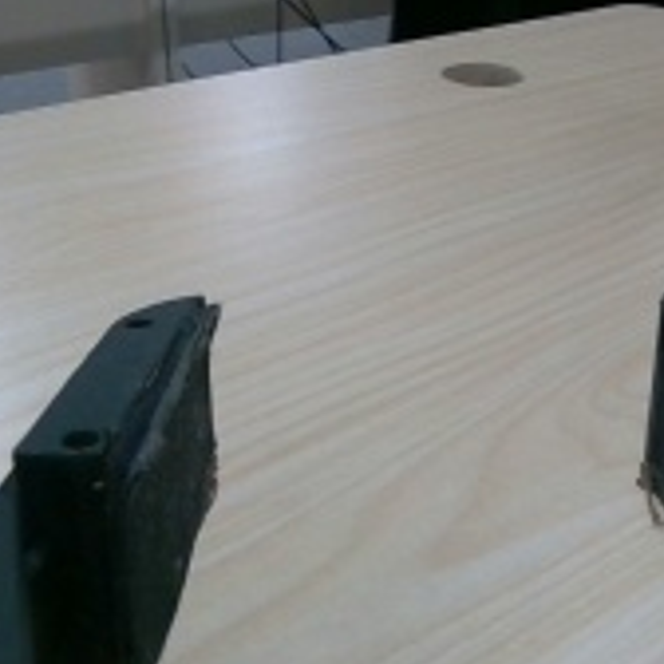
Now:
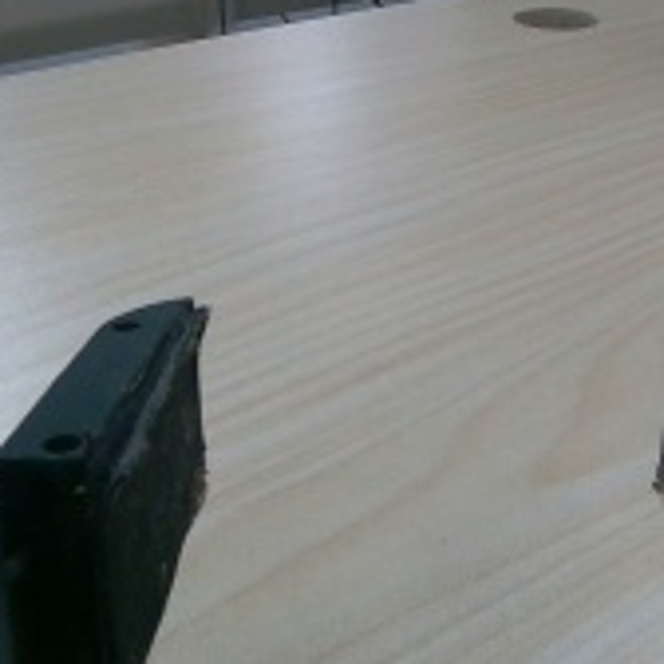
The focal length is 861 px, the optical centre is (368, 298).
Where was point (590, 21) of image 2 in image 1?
[516, 78]
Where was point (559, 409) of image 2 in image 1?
[462, 486]
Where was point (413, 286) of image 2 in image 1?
[330, 359]
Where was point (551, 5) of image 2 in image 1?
[480, 60]
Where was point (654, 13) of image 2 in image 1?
[576, 71]
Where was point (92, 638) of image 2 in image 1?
on the gripper
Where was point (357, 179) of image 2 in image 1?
[283, 245]
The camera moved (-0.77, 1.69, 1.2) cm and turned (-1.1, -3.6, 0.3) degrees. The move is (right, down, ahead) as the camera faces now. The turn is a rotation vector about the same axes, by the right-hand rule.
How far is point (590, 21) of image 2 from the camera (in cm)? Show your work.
Match in image 1: (516, 78)
Lens distortion: small
Corrected for the turn = (516, 78) rotated by (1.1, 3.6, -0.3) degrees = (572, 56)
Shift in y = 56 - 21 = 35 px
Pixels from centre = 56 - 298 = -242 px
Depth = (focal length * move down - pixels from centre * move ahead) / shift = (861 * 1.69 - (-242) * 1.2) / 35 = (1455.09 - (-290.4)) / 35 = 1745.49 / 35 = 49.9 cm
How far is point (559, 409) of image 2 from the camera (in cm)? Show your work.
Match in image 1: (462, 486)
Lens distortion: small
Corrected for the turn = (462, 486) rotated by (1.1, 3.6, -0.3) degrees = (518, 470)
Shift in y = 470 - 409 = 61 px
Pixels from centre = 470 - 298 = 172 px
Depth = (focal length * move down - pixels from centre * move ahead) / shift = (861 * 1.69 - 172 * 1.2) / 61 = (1455.09 - 206.4) / 61 = 1248.69 / 61 = 20.5 cm
